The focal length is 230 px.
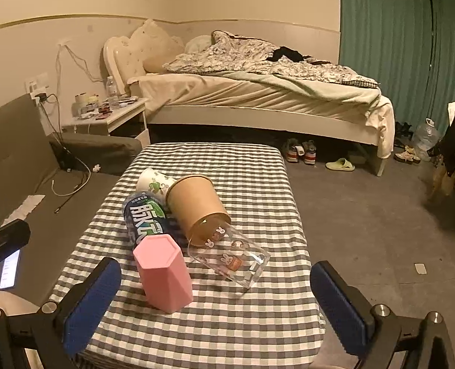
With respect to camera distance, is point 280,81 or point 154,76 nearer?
point 280,81

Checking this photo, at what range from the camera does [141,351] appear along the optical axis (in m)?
0.20

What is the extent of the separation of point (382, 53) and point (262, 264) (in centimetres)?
330.9

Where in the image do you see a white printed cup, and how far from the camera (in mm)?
(154, 182), 389 mm

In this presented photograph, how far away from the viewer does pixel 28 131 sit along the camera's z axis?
73.0 cm

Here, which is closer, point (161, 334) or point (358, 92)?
point (161, 334)

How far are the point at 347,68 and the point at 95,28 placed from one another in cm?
215.2

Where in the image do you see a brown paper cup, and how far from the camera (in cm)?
(197, 205), 32.2 cm

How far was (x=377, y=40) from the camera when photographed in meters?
2.03

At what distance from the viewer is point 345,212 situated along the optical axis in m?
1.17

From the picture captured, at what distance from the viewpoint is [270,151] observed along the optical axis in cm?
62.1

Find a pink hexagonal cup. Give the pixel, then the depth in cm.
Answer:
(165, 275), 21.7 cm

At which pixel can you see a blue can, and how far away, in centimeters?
(145, 220), 30.4 centimeters

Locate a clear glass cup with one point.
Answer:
(229, 259)

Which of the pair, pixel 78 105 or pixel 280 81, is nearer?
pixel 78 105

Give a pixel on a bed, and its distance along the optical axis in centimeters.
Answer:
(264, 95), 137.7 centimeters

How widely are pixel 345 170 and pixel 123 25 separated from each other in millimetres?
2141

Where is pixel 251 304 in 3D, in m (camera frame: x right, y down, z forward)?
(0.032, 0.156, 0.266)

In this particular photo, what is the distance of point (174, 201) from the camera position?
347 millimetres

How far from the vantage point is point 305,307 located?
257mm

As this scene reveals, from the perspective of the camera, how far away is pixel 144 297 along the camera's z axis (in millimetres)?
267

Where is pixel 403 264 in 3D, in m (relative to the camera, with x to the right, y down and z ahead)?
(0.898, 0.388, 0.840)

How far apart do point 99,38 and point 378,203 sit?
2225 mm
